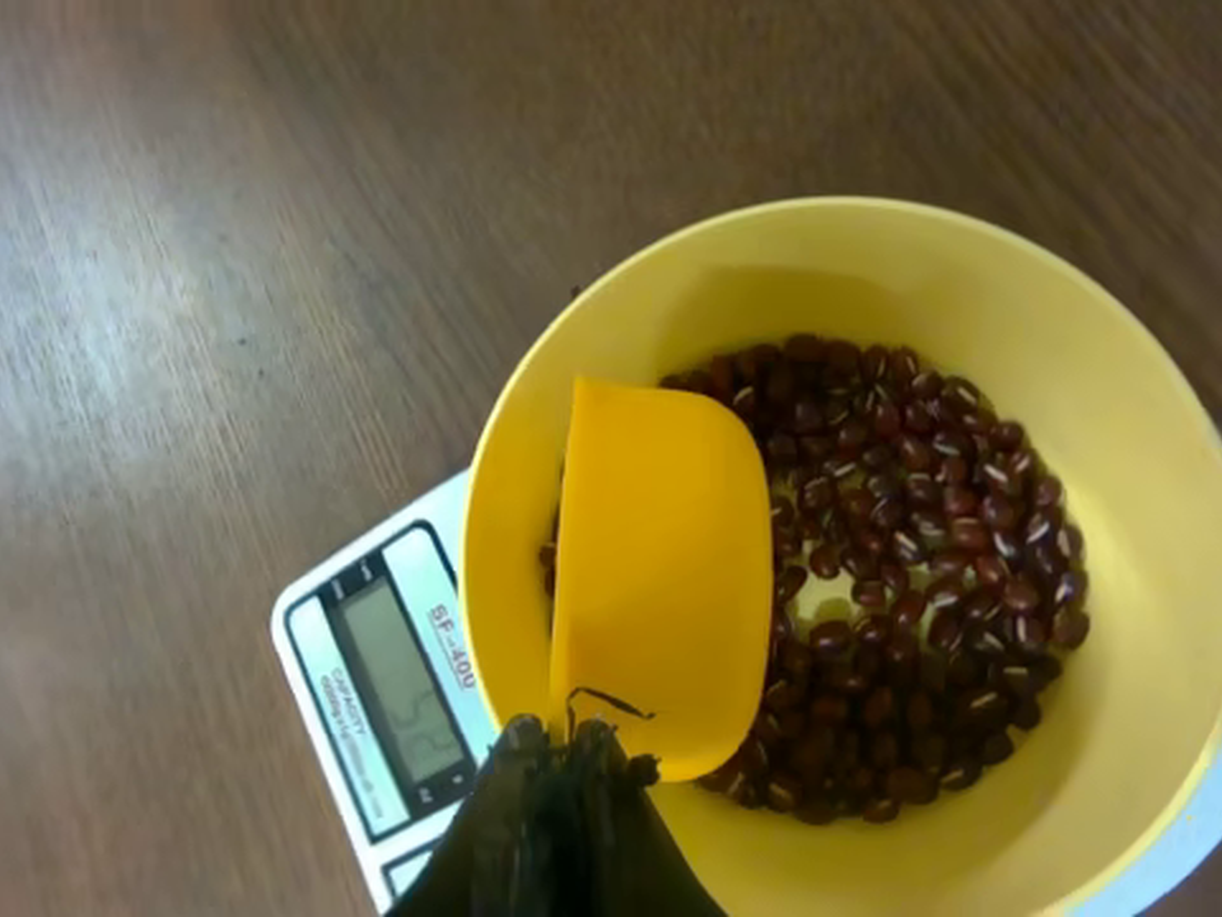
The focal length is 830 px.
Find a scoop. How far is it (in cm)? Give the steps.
Location: (663, 599)
Edge pixels: (558, 573), (769, 589)
Apparent size = sqrt((769 - 558)^2 + (589 - 573)^2) = 212 px
Physical size ≈ 2.9 cm
Depth = focal length * physical size / apparent size = 830 * 2.9 / 212 = 11.4 cm
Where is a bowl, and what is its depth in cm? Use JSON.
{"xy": [856, 268], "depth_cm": 15.1}
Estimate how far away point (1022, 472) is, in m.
0.15
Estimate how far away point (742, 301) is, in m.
0.16
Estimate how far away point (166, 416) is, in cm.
27.8
